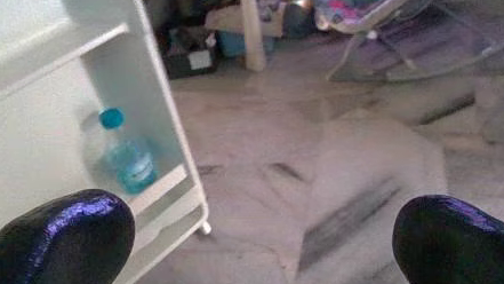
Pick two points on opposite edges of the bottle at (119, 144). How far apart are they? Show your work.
Real span: about 12.7 cm
Opposite edges: (99, 115), (148, 186)
Apparent span = sqrt((148 - 99)^2 + (186 - 115)^2) = 86 px
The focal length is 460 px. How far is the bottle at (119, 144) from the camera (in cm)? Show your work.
Distance from the camera = focal length * real span / apparent span = 460 * 12.7 / 86 = 67.9 cm
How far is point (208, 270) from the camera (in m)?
1.08
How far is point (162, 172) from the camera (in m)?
0.71
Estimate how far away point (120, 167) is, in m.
0.68
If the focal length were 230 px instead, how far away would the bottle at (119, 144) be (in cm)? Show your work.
Distance from the camera = focal length * real span / apparent span = 230 * 12.7 / 86 = 34.0 cm
